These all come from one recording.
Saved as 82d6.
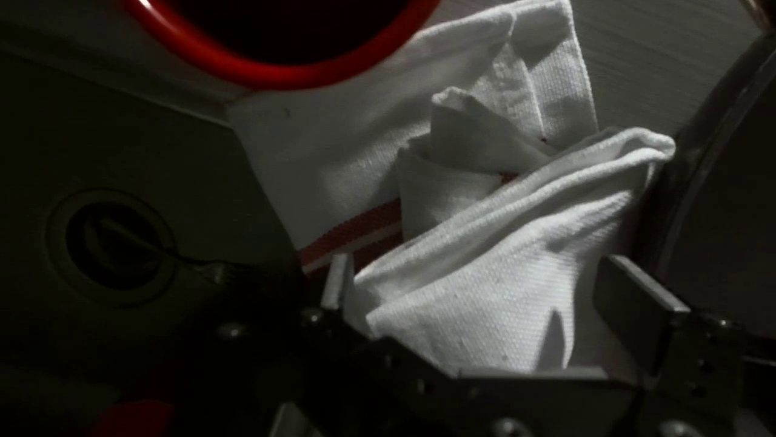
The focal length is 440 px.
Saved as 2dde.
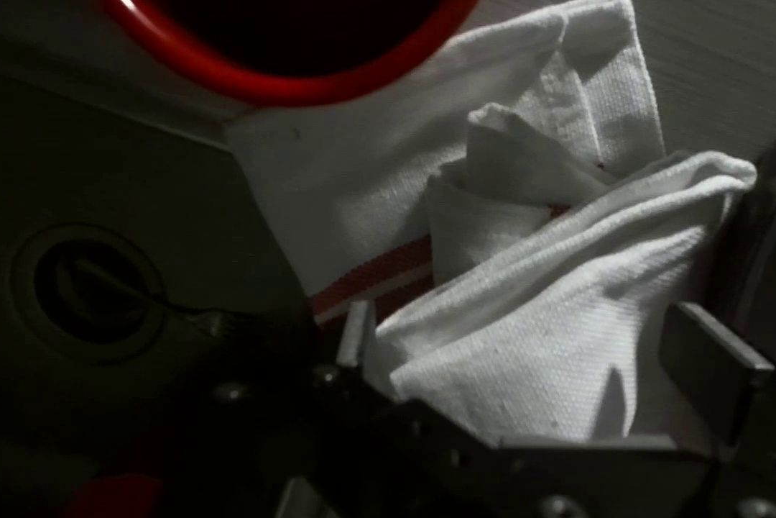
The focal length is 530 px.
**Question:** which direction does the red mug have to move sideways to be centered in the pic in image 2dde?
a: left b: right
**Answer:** b

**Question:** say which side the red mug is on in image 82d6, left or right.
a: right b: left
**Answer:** b

